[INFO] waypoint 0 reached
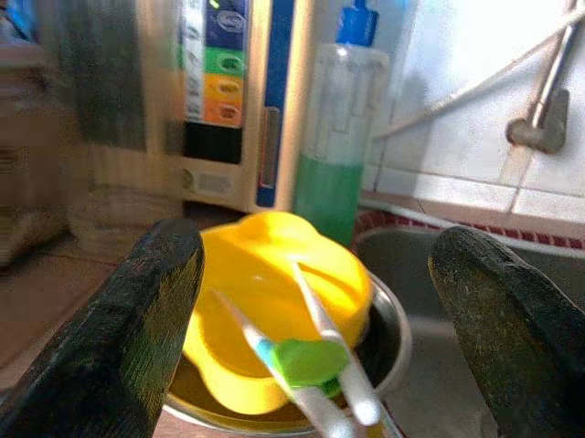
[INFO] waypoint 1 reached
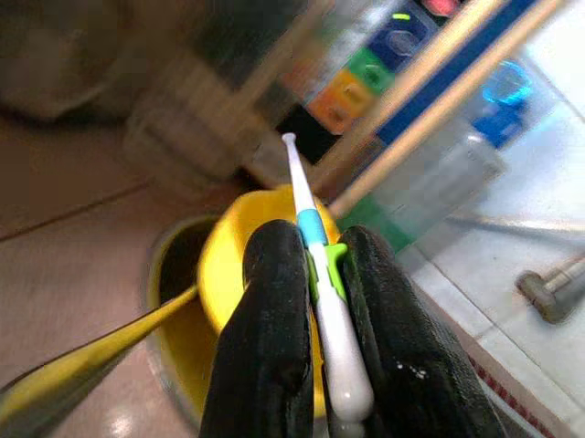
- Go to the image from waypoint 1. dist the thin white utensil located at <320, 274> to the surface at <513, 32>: 0.245 metres
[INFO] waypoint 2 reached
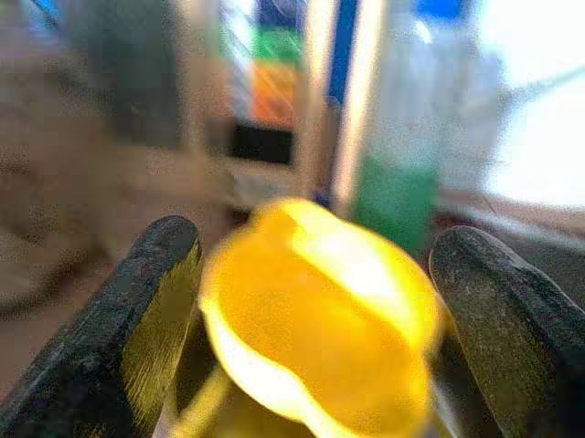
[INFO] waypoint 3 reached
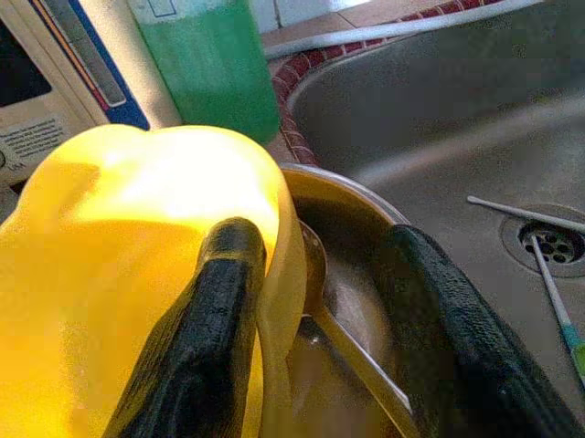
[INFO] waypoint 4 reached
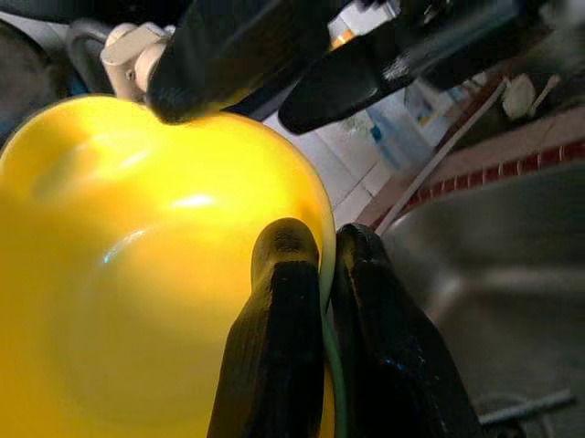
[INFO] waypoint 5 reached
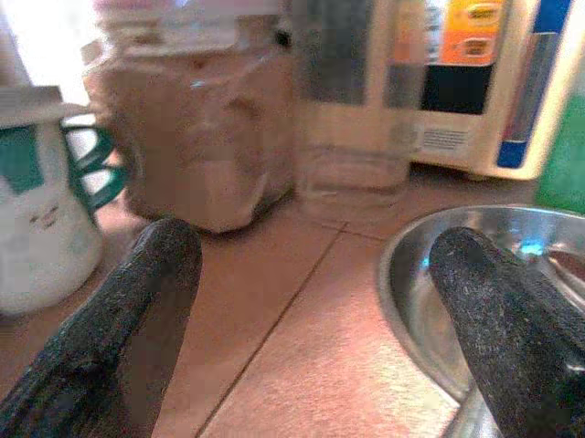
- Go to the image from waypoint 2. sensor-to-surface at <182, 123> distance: 0.254 metres
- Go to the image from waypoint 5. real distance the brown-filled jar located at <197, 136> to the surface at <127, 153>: 0.058 metres
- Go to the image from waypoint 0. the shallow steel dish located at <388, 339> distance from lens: 0.208 metres
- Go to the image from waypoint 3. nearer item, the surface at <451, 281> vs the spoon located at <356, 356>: The surface at <451, 281>
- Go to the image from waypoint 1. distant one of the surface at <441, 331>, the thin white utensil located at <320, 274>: The thin white utensil located at <320, 274>
